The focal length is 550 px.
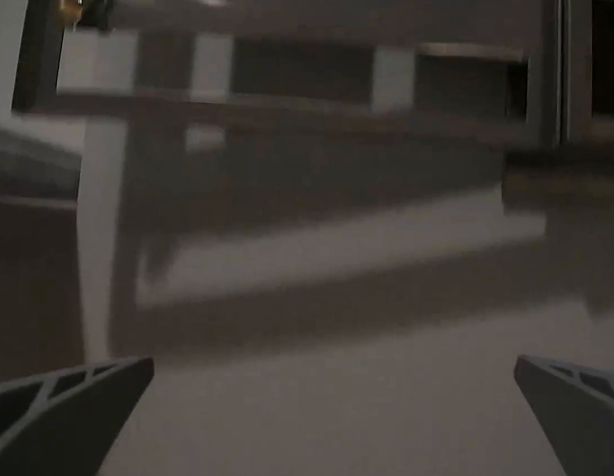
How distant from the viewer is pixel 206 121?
0.977 ft

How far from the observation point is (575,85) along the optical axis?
27.2 centimetres

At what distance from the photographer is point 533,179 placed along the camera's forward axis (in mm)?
318

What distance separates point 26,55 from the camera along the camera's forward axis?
291mm

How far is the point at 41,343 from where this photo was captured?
2.201 feet

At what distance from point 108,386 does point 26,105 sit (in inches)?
9.79

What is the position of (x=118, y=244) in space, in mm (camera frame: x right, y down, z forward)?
(-127, 5, 365)

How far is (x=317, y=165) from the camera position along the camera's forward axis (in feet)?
1.13

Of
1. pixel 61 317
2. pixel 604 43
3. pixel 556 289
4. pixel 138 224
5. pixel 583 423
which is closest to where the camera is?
pixel 583 423

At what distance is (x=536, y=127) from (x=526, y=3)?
7.3 cm

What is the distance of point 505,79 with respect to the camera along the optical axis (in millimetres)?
294

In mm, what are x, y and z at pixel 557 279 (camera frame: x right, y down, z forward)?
(152, 26, 318)

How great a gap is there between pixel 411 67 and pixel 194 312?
0.20m

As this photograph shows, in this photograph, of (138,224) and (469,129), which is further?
(138,224)

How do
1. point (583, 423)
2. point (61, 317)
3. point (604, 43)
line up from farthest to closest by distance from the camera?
point (61, 317) > point (604, 43) > point (583, 423)

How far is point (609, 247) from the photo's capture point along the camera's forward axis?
1.029 feet

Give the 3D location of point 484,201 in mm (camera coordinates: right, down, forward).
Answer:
(109, -21, 327)

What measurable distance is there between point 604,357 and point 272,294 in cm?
20.7

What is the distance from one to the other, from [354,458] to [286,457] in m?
0.04

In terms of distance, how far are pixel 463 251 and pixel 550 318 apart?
0.216ft

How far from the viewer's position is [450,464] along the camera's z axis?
324mm

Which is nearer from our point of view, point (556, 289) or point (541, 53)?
point (541, 53)

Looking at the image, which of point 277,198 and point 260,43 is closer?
point 260,43
